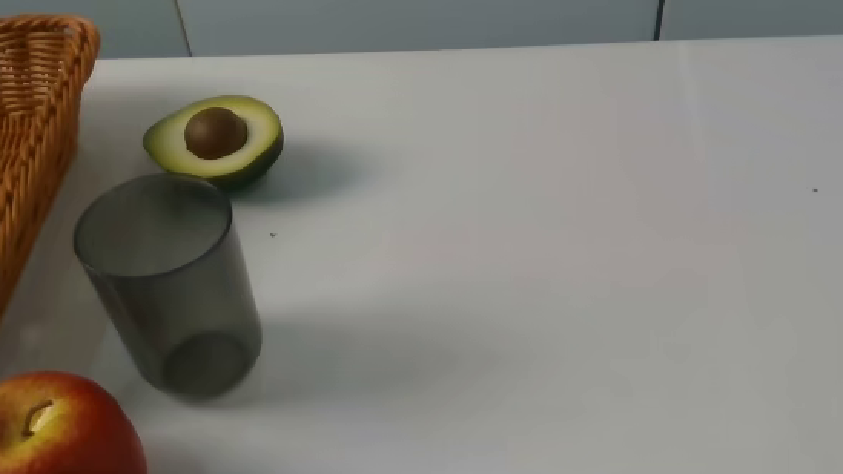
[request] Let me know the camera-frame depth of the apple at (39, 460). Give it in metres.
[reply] The apple at (39, 460) is at a depth of 0.36 metres.
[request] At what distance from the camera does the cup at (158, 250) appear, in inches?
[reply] In camera coordinates, the cup at (158, 250) has a depth of 16 inches.
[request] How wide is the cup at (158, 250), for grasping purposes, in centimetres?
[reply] Edge to edge, the cup at (158, 250) spans 6 centimetres.
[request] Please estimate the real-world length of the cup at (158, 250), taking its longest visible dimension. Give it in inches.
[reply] Measured along its longest side, the cup at (158, 250) is about 4 inches.
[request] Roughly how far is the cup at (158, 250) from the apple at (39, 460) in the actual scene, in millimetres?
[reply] A string stretched from the cup at (158, 250) to the apple at (39, 460) would measure 105 millimetres.
